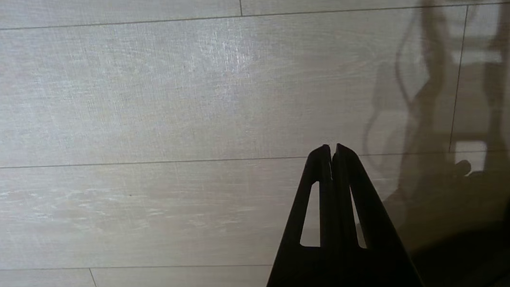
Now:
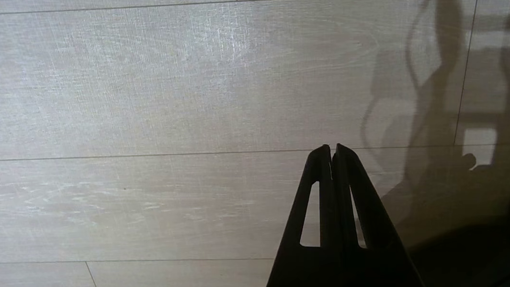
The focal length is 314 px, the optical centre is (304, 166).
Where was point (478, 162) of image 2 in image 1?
[472, 168]
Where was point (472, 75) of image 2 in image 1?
[465, 84]
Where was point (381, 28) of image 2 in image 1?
[377, 41]
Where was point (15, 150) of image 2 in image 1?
[26, 158]
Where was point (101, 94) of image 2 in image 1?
[111, 103]
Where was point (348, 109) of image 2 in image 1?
[347, 117]
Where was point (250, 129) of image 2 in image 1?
[252, 137]
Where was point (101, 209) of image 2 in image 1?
[106, 215]
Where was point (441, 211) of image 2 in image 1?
[438, 216]
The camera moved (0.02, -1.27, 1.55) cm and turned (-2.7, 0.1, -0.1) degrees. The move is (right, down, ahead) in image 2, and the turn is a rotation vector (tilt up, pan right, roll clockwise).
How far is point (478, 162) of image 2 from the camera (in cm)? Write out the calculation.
In image 1: (472, 168)
Lens distortion: small
With the camera's turn undone = (472, 168) rotated by (2.7, -0.1, 0.1) degrees = (471, 153)
Parallax in y = 153 − 162 = -9 px, too small to triangulate
Estimated depth ≈ 45.0 cm
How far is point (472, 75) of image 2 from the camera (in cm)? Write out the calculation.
In image 1: (465, 84)
Lens distortion: small
With the camera's turn undone = (465, 84) rotated by (2.7, -0.1, 0.1) degrees = (467, 68)
Parallax in y = 68 − 75 = -7 px, too small to triangulate
Estimated depth ≈ 40.2 cm
